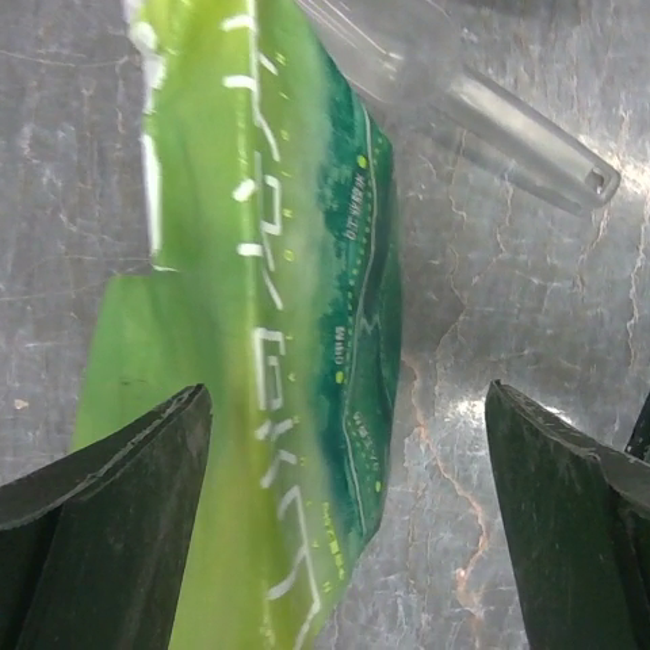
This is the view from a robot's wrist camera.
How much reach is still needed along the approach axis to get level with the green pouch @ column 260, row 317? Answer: 2 cm.
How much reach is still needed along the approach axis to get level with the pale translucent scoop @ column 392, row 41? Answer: 28 cm.
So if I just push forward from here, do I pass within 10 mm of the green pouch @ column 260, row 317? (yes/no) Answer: No.
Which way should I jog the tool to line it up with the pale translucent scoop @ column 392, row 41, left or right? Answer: Right.
